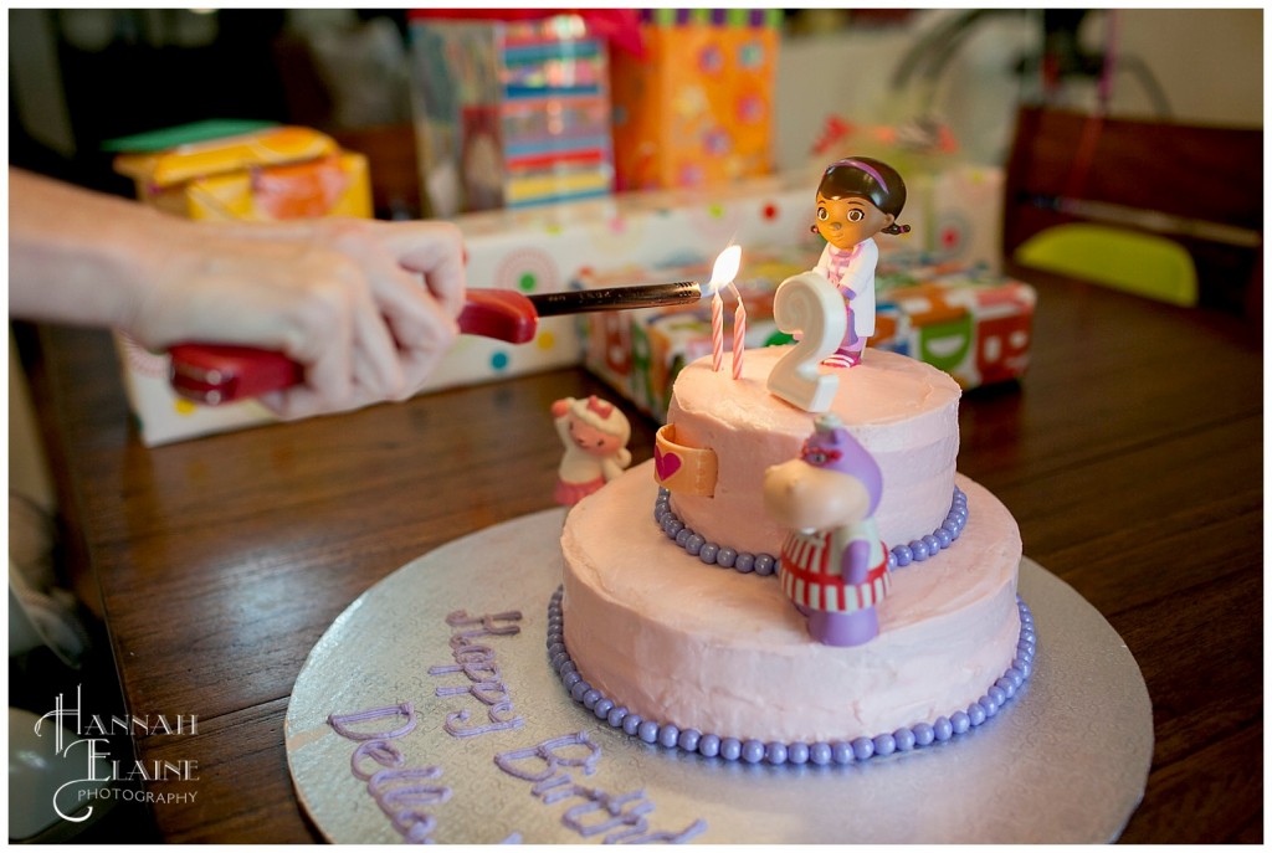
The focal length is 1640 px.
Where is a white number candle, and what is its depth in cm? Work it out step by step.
Position in the image: (814, 342)
Endpoints: (804, 410), (811, 271)
Span in the image = sqrt((811 - 804)^2 + (410 - 271)^2) = 139 px
True span ≈ 6.1 cm
Distance = focal length * true span / span in the image = 1640 * 6.1 / 139 = 72.0 cm
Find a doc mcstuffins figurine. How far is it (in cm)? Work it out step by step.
Position in the image: (831, 534)
Endpoints: (817, 417), (844, 643)
Span in the image = sqrt((844 - 817)^2 + (643 - 417)^2) = 228 px
True span ≈ 9.4 cm
Distance = focal length * true span / span in the image = 1640 * 9.4 / 228 = 67.6 cm
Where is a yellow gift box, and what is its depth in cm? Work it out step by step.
Position in the image: (255, 176)
Endpoints: (114, 166), (369, 179)
Span in the image = sqrt((369 - 114)^2 + (179 - 166)^2) = 255 px
True span ≈ 17.6 cm
Distance = focal length * true span / span in the image = 1640 * 17.6 / 255 = 113.2 cm
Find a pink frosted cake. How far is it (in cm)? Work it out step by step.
Position in the image: (724, 602)
Endpoints: (552, 602), (1017, 561)
Span in the image = sqrt((1017 - 552)^2 + (602 - 561)^2) = 467 px
True span ≈ 20.9 cm
Distance = focal length * true span / span in the image = 1640 * 20.9 / 467 = 73.4 cm
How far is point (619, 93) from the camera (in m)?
1.33
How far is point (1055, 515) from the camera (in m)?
0.93
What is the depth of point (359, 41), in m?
1.56
